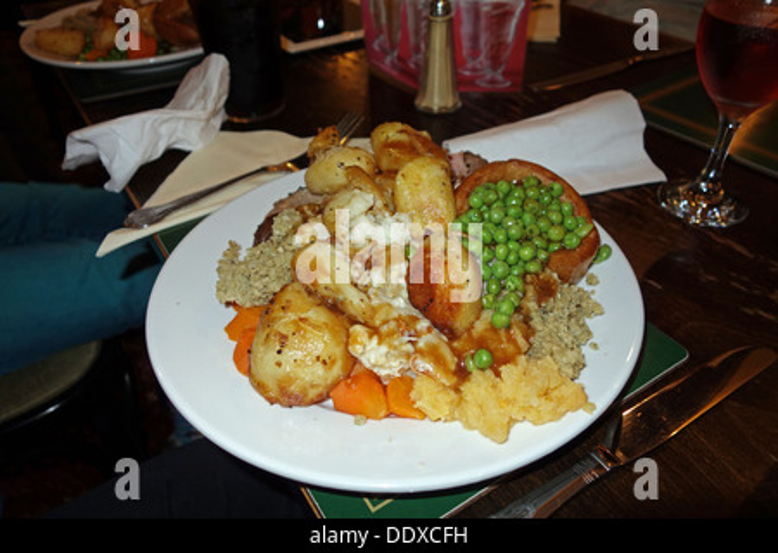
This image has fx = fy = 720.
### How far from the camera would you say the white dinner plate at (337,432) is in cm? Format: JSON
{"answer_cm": 34}

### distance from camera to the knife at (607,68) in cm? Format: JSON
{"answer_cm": 69}

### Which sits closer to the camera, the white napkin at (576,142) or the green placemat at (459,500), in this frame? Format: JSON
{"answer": "green placemat"}

